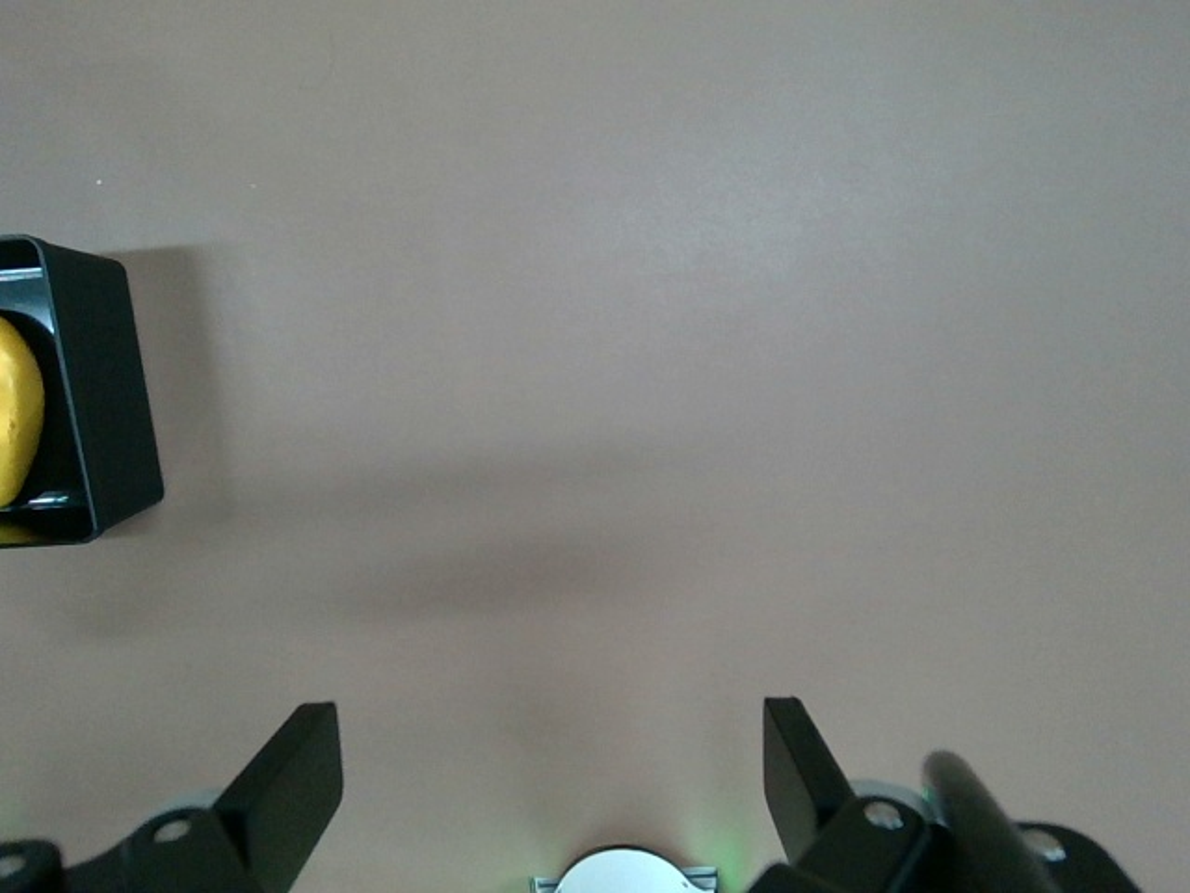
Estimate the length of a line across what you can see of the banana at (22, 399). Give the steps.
Physical size ~ 12.8 cm
Edge pixels: (22, 339), (22, 488)
Size in the image = 488 - 339 = 149 px
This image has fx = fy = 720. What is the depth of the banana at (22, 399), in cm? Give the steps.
Distance from the camera = focal length * physical size / size in the image = 720 * 12.8 / 149 = 61.9 cm
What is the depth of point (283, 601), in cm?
67.7
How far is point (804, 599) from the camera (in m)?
0.65
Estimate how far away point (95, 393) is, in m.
0.57
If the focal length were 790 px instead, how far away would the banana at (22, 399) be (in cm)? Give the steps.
Distance from the camera = focal length * physical size / size in the image = 790 * 12.8 / 149 = 67.9 cm
